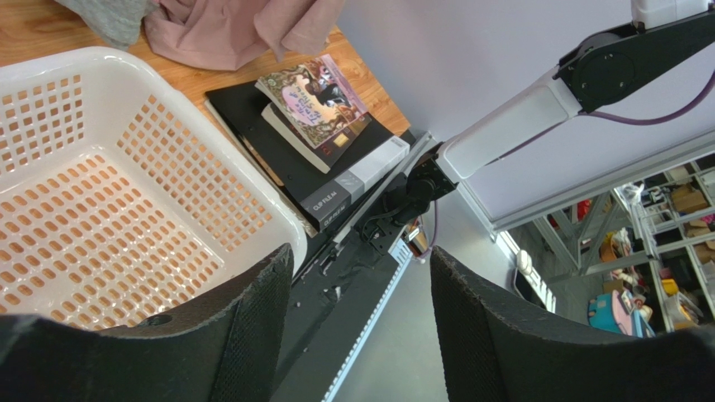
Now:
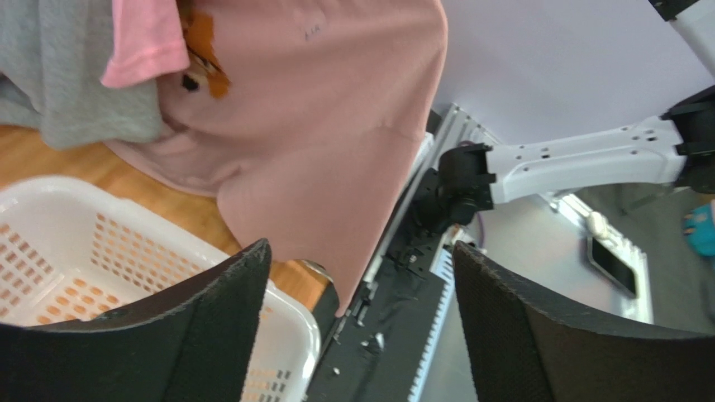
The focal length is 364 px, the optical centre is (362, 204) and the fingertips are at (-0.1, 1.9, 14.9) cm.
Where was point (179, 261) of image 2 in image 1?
[212, 162]
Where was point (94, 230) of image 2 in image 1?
[138, 111]
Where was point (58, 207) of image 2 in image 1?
[121, 79]
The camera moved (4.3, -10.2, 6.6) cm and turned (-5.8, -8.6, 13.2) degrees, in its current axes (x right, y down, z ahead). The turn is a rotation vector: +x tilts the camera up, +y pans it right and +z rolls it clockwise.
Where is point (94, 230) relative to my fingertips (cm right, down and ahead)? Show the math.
Same point in image 1: (138, 111)
Lens distortion: small
Without the rotation = (138, 111) rotated by (5.8, 8.6, -13.2) degrees = (185, 125)
Parallax in y = 125 - 230 = -105 px
Pixels from centre = 125 - 204 = -79 px
Depth = (focal length · move down - pixels from centre · move ahead) / parallax = (364 · (-10.2) - (-79) · 6.6) / (-105) = (-3712.8 - (-521.4)) / (-105) = -3191.4 / (-105) = 30.4 cm
Right of the camera ≈ -22.7 cm
Down from the camera ≈ 2.2 cm
From the fingertips = (right, down, depth) - fingertips = (-22.7, 2.2, 30.4) - (-0.1, 1.9, 14.9) = (-22.6, 0.3, 15.5) cm
Between the fingers? no
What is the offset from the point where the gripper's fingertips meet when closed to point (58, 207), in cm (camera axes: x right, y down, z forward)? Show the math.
Same point in image 1: (121, 79)
Lens distortion: small
Without the rotation = (121, 79) rotated by (5.8, 8.6, -13.2) degrees = (163, 100)
Parallax in y = 100 - 207 = -107 px
Pixels from centre = 100 - 204 = -104 px
Depth = (focal length · move down - pixels from centre · move ahead) / parallax = (364 · (-10.2) - (-104) · 6.6) / (-107) = (-3712.8 - (-686.4)) / (-107) = -3026.4 / (-107) = 28.3 cm
Right of the camera ≈ -24.0 cm
Down from the camera ≈ 0.2 cm
From the fingertips = (right, down, depth) - fingertips = (-24.0, 0.2, 28.3) - (-0.1, 1.9, 14.9) = (-23.9, -1.7, 13.4) cm
Between the fingers? no
